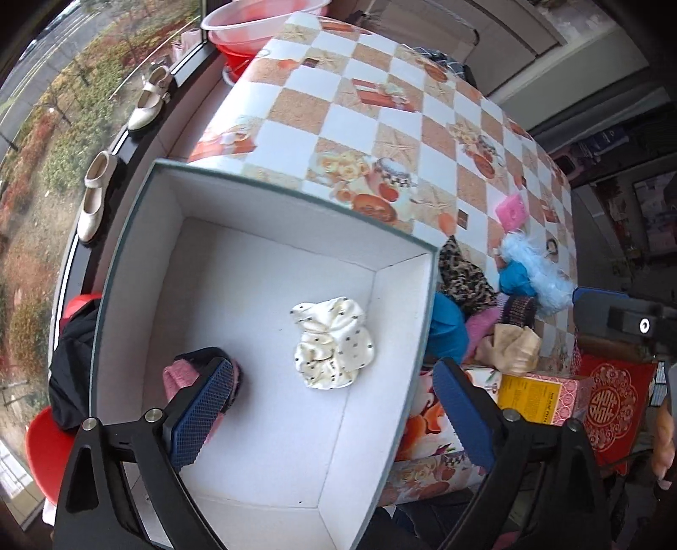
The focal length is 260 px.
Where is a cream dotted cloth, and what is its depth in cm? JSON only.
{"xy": [332, 343], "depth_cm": 20.8}
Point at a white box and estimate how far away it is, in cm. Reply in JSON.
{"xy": [140, 262], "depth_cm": 14.5}
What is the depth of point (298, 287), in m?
0.24
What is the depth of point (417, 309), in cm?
17.9
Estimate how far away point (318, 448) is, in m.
0.23
